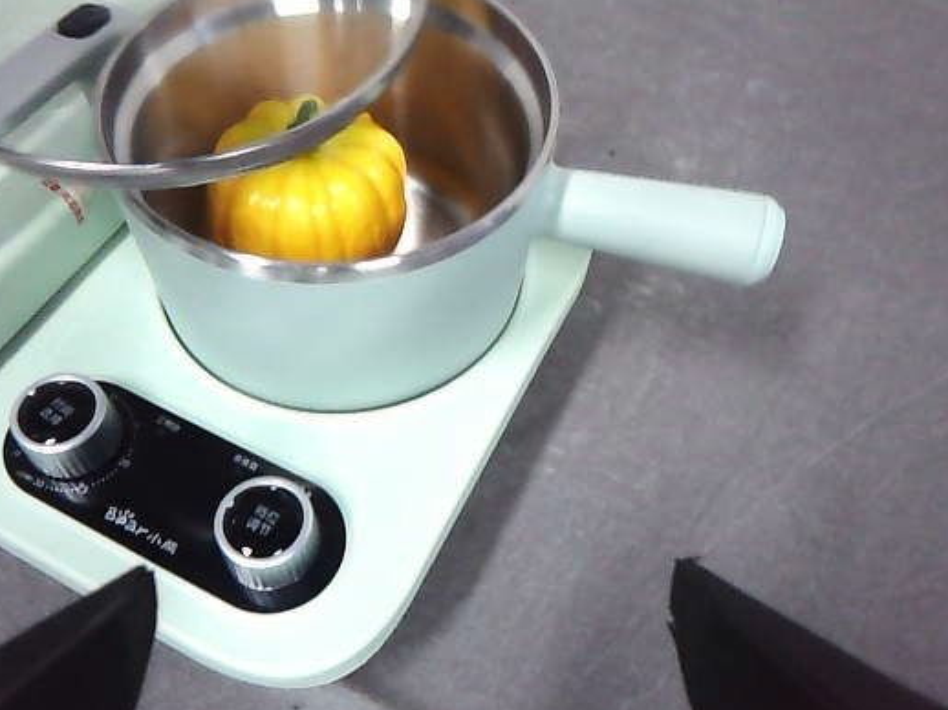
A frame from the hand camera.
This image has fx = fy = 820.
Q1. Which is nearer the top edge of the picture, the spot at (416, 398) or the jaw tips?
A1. the spot at (416, 398)

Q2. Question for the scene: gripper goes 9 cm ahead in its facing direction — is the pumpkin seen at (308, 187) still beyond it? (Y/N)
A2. Y

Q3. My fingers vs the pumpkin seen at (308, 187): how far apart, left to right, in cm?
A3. 4.0 cm left

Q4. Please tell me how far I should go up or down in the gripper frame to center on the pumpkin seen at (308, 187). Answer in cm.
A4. 3.1 cm up

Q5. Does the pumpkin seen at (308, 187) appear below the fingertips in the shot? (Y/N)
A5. N

